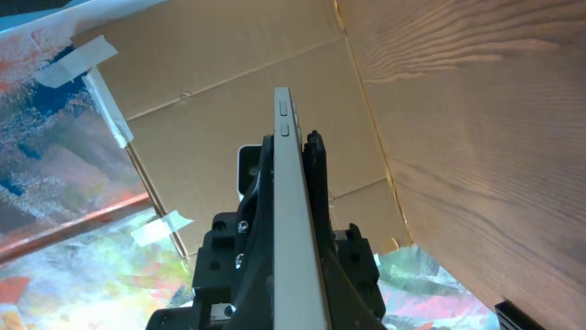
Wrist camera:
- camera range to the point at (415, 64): 47.3 centimetres
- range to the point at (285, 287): 6.5 centimetres
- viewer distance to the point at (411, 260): 87.0 centimetres
